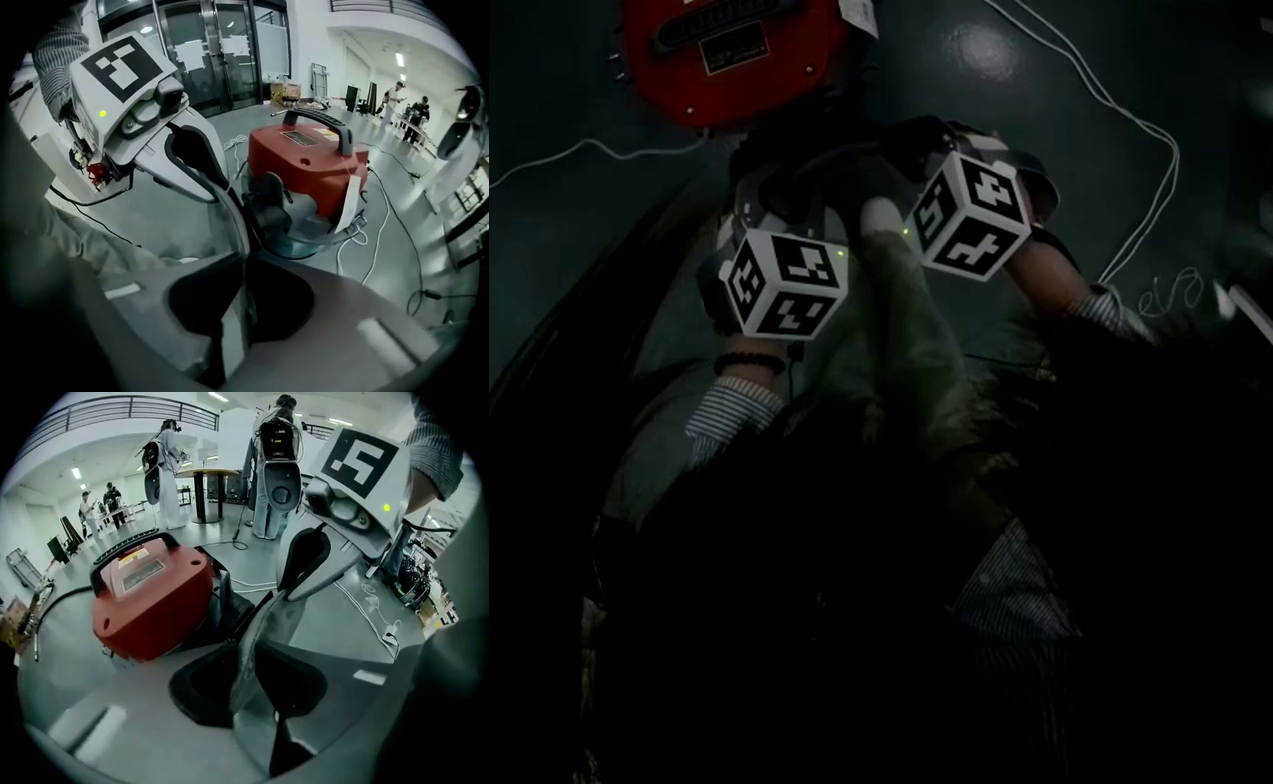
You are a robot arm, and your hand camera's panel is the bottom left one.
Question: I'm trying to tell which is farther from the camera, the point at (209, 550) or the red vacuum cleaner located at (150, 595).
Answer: the point at (209, 550)

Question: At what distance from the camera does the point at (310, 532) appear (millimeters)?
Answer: 121 millimeters

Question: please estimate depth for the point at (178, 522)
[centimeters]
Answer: 141.8 centimeters

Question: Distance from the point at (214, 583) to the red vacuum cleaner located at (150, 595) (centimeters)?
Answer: 9.0 centimeters

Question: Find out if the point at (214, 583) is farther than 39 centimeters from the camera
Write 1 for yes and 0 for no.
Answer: 0

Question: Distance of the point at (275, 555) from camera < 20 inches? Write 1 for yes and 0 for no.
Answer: 0

